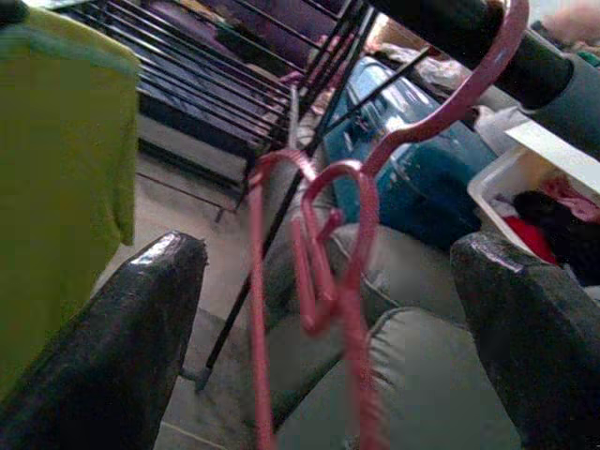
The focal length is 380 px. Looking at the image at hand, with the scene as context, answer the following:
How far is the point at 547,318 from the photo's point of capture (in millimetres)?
65

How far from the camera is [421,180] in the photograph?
0.62 m

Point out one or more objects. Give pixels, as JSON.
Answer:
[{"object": "red hanger", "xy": [319, 253]}]

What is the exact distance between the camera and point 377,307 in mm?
493

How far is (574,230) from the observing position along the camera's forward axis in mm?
530

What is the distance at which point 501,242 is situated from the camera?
8.8 centimetres

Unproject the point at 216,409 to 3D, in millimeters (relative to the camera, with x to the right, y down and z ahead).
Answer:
(-181, 399, 819)

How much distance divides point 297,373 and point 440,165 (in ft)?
1.34

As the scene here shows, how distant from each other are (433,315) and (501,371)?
0.41 meters

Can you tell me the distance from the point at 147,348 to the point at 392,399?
14.49 inches

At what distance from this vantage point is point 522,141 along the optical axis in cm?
56.1

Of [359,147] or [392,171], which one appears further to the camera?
[359,147]

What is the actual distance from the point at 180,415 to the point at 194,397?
1.88 inches

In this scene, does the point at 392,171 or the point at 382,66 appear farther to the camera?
the point at 382,66

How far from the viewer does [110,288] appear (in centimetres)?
7.0

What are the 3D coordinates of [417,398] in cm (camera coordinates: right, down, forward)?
(11.6, 17.2, 37.5)

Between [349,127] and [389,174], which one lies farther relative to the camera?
[349,127]

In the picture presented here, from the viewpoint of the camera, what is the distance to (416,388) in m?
0.38
